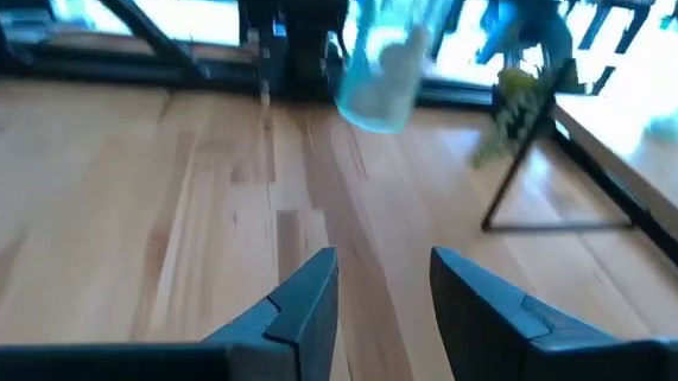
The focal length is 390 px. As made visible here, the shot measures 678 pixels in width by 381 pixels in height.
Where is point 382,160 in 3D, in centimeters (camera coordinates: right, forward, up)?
(5.2, 45.0, 3.5)

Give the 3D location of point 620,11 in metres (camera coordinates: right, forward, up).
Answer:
(1.768, 2.334, 1.127)

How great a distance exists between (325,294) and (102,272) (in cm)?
27.1

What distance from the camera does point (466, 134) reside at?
20.77 inches

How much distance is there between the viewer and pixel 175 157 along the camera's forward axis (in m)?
0.399

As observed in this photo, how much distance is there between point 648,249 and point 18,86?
729mm

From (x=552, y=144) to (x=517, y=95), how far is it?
108 millimetres

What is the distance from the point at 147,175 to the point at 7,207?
105 mm

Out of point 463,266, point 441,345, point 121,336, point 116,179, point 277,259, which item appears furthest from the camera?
point 116,179

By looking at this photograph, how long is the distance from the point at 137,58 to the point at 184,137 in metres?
0.180

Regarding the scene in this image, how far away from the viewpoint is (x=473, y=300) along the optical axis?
0.248 feet

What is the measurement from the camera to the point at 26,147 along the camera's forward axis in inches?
14.82

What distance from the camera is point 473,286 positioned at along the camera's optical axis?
0.077 meters

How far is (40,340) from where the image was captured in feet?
0.797

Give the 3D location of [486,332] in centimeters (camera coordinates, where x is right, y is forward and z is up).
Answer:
(2.8, 7.0, -2.7)

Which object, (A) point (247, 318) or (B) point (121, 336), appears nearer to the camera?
(A) point (247, 318)

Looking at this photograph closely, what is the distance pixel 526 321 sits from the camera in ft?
0.207

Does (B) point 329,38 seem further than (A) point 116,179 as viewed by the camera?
Yes

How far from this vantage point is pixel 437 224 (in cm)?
38.0

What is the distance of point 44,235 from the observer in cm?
30.2

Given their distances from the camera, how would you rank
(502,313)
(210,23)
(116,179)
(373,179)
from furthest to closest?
1. (210,23)
2. (373,179)
3. (116,179)
4. (502,313)

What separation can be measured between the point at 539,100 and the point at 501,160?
92 mm

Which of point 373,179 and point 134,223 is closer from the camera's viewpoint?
point 134,223
